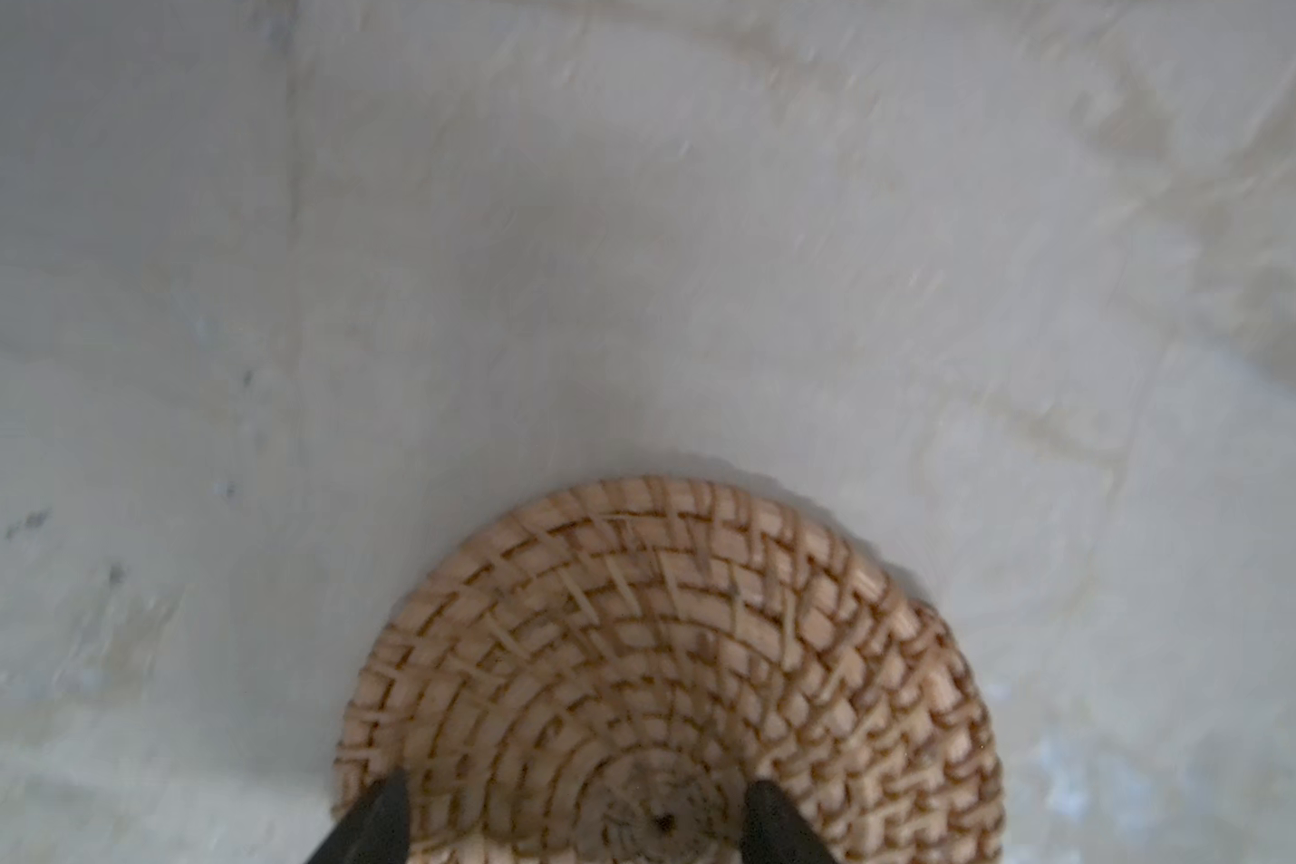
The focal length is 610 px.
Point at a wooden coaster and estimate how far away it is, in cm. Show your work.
Pixel: (656, 645)
Edge pixels: (338, 756), (994, 750)
Span in pixels = sqrt((994 - 338)^2 + (756 - 750)^2) = 656 px
True span ≈ 9.9 cm
Distance from the camera = focal length * true span / span in pixels = 610 * 9.9 / 656 = 9.2 cm
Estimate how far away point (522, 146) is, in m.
0.09
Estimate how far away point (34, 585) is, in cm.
10.2
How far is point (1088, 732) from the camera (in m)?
0.09
